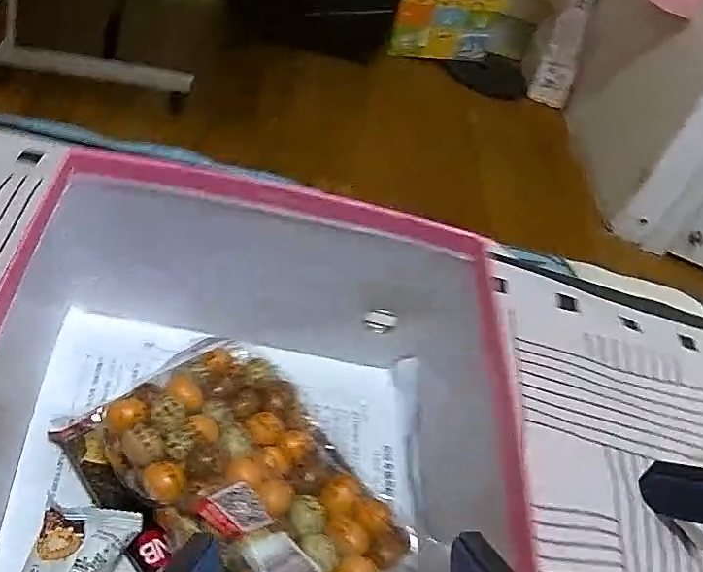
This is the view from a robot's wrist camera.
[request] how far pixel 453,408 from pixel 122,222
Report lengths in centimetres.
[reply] 18.1 cm
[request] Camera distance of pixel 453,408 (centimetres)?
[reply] 33.6 cm
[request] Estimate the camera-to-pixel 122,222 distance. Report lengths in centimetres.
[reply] 33.8 cm
